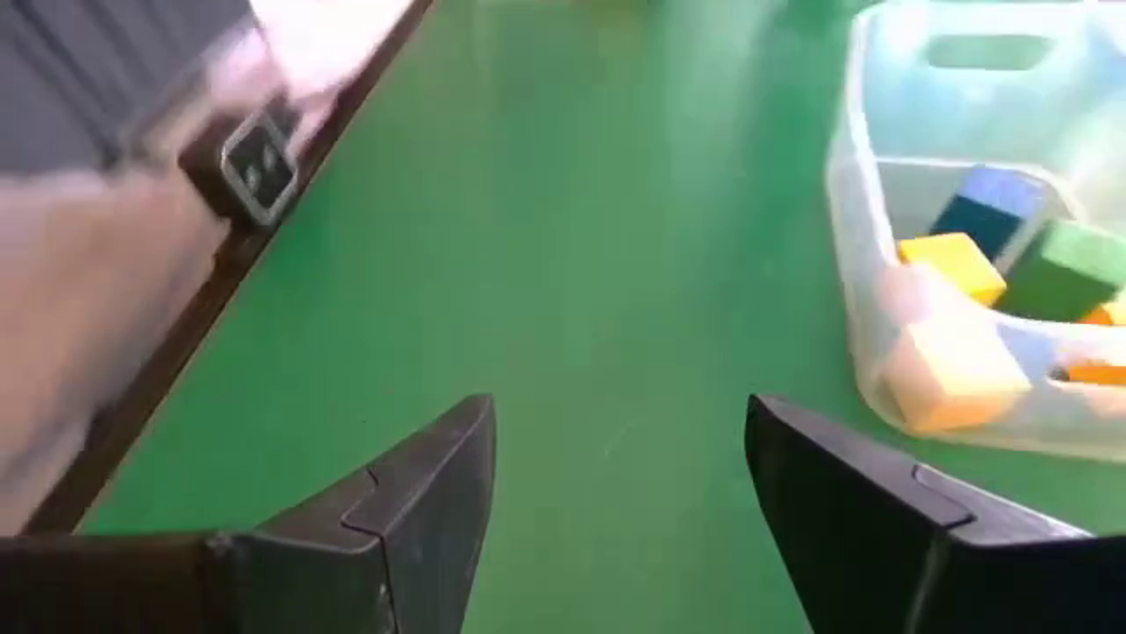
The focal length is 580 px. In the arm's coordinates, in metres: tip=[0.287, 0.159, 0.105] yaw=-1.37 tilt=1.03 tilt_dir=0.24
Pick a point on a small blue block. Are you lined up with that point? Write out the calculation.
Small blue block: at (998, 199)
Going straight down, the gripper lands at: (626, 575)
Offset right in the image: about 0.170 m
Offset up in the image: about 0.141 m
Image right, in the arm's axes = (cos(yaw), sin(yaw)) = (cos(-1.37), sin(-1.37)) = (0.199, -0.980)
Image up, in the arm's axes = (-sin(yaw), cos(yaw)) = (0.980, 0.199)
Move = offset right * image right + offset up * image up = 0.170 * (0.199, -0.980) + 0.141 * (0.980, 0.199) = (0.172, -0.139) m
Target = tip + move = (0.287, 0.159) + (0.172, -0.139) = (0.459, 0.020) m
Length of the move = sqrt(0.172^2 + (-0.139)^2) = 0.221 m
Lined up (within 0.02 m)? 0.221 >= 0.02, so no
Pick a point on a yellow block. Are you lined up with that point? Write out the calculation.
Yellow block: at (947, 252)
Going straight down, the gripper lands at: (626, 575)
Offset right in the image: about 0.136 m
Offset up in the image: about 0.112 m
Image right, in the arm's axes = (cos(yaw), sin(yaw)) = (cos(-1.37), sin(-1.37)) = (0.199, -0.980)
Image up, in the arm's axes = (-sin(yaw), cos(yaw)) = (0.980, 0.199)
Move = offset right * image right + offset up * image up = 0.136 * (0.199, -0.980) + 0.112 * (0.980, 0.199) = (0.137, -0.111) m
Target = tip + move = (0.287, 0.159) + (0.137, -0.111) = (0.424, 0.048) m
Length of the move = sqrt(0.137^2 + (-0.111)^2) = 0.176 m
Lined up (within 0.02 m)? 0.176 >= 0.02, so no
